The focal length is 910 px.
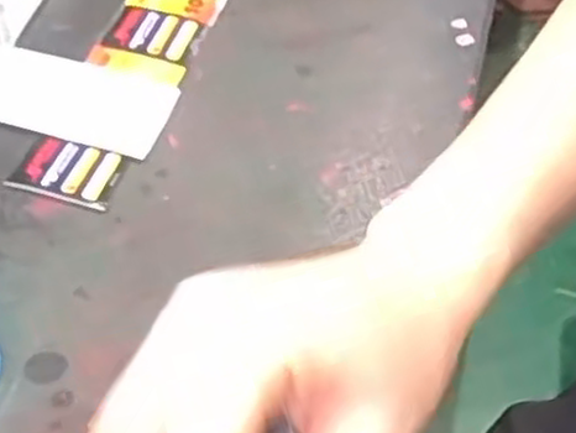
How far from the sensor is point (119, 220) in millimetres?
679

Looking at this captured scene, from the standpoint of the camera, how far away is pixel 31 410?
23.23 inches

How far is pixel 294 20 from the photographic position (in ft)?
2.75

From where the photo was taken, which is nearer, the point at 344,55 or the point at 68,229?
the point at 68,229

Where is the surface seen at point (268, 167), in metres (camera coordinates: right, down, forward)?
(-0.015, -0.037, 0.722)

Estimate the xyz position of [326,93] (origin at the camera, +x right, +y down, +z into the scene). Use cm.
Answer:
(3.3, -10.2, 78.1)

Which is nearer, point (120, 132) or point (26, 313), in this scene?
point (26, 313)

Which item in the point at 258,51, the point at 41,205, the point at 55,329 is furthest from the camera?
the point at 258,51

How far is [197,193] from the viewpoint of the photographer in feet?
2.29

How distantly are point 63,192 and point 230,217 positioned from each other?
12.9 cm

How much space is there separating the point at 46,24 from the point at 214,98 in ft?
0.56

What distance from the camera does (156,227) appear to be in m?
0.68

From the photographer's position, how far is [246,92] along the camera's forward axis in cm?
77.4

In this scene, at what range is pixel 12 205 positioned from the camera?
69.0 centimetres

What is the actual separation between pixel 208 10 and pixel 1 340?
363mm

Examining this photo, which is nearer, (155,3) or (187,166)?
(187,166)

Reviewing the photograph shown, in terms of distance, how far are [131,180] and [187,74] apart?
120 mm

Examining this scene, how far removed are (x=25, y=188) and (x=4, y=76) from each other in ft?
0.37

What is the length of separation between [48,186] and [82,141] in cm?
4.8

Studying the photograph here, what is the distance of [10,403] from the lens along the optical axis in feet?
1.94

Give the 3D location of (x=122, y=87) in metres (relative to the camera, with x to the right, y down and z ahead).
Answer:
(-0.137, -0.106, 0.779)

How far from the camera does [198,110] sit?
75.5cm

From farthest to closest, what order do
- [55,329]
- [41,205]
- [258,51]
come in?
[258,51] > [41,205] > [55,329]
